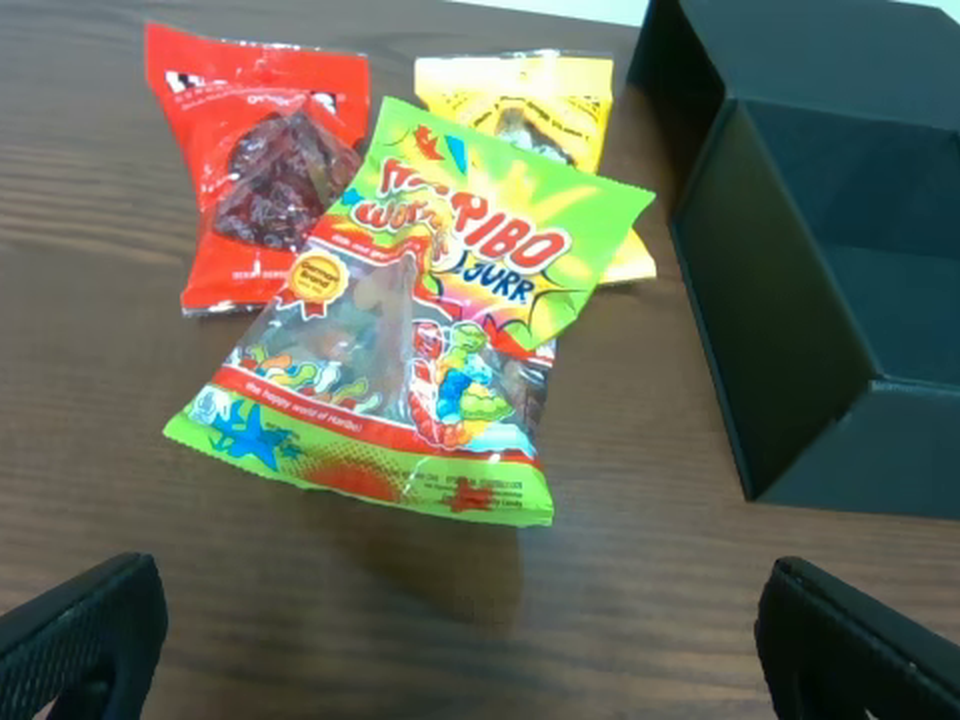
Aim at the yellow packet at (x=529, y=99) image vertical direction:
Up
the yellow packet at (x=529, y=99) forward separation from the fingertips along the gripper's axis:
313 millimetres
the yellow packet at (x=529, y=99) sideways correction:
40 millimetres right
